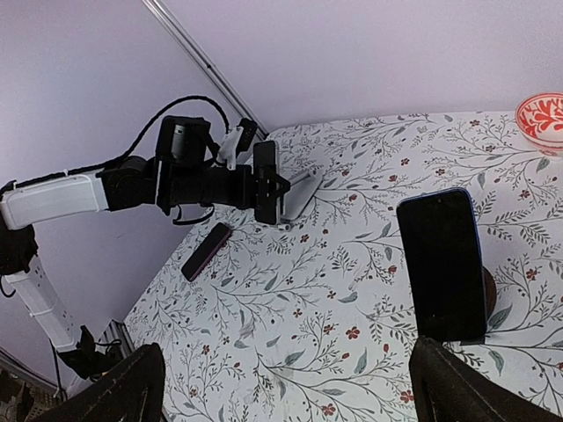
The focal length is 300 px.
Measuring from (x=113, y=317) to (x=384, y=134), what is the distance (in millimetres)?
832

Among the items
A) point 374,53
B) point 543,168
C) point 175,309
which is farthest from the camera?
point 175,309

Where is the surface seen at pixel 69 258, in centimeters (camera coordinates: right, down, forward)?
(-55.3, 12.5, 63.3)

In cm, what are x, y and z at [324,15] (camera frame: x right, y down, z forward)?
(7.8, -37.1, 48.7)

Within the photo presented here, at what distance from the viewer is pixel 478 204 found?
33.3 centimetres

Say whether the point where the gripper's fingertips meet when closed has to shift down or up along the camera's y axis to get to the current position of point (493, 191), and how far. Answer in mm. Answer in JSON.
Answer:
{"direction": "up", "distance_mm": 77}

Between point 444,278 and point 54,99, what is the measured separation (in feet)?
2.801

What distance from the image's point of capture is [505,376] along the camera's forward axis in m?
0.194

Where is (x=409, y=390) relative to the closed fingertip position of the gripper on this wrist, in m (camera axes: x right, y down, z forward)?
(0.125, 0.129, 0.151)

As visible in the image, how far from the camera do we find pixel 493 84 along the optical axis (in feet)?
1.276

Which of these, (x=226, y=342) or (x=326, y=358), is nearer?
(x=326, y=358)

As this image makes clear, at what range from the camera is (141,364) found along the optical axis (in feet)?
0.266

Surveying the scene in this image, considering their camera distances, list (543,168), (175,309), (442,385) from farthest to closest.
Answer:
(175,309)
(543,168)
(442,385)

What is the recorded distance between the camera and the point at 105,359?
506 millimetres

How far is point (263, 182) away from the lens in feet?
1.490

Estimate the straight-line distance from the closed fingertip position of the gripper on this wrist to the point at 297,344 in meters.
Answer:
0.297

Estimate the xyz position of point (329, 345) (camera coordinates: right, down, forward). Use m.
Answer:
(0.056, 0.164, 0.337)

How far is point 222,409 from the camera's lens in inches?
13.74

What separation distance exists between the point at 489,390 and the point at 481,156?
0.421 m

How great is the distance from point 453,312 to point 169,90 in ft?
2.712

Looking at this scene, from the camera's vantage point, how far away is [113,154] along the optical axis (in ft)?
2.251

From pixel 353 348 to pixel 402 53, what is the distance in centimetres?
48.4

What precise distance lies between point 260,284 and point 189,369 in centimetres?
19.3

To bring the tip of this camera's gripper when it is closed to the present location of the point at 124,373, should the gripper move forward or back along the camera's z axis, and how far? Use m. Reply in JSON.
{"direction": "back", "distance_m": 0.022}

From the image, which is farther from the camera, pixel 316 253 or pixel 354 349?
pixel 316 253

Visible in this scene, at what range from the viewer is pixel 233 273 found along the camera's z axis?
21.33 inches

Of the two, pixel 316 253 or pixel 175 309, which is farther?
pixel 175 309
